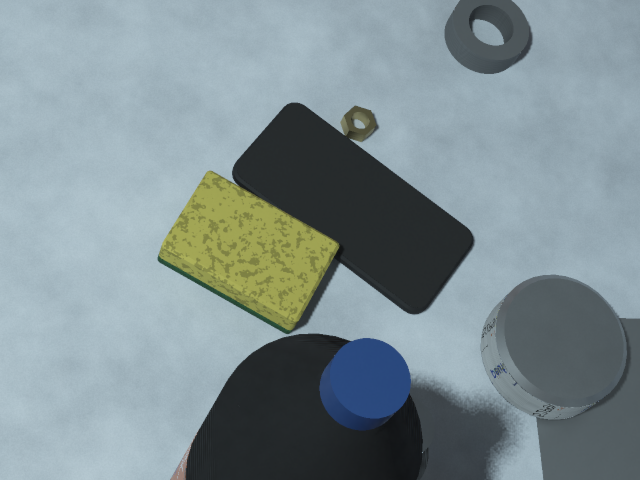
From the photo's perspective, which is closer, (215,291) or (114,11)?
(215,291)

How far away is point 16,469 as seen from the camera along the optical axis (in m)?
0.756

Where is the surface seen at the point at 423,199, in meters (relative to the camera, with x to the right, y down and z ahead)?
(0.066, -0.026, 0.874)

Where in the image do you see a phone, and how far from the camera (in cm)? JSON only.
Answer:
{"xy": [355, 206], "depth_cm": 86.1}

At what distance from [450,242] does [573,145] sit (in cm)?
12.6

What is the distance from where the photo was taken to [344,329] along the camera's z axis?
2.739 ft

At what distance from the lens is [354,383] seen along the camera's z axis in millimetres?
487

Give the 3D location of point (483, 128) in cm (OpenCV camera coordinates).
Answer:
(10.9, -7.5, 91.6)

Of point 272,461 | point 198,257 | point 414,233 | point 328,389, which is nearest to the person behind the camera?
point 328,389

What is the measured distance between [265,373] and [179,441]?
257 mm

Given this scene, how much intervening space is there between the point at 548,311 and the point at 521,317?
0.061 feet

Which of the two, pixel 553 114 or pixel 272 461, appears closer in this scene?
pixel 272 461

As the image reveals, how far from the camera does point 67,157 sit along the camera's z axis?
2.745ft

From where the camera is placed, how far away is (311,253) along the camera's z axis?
32.34 inches

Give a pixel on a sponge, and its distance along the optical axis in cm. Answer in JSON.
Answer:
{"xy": [248, 252], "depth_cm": 81.2}

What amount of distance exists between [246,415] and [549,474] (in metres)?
0.345

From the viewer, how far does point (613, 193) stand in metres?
0.920

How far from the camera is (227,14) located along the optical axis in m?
0.904

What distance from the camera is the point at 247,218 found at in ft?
2.693
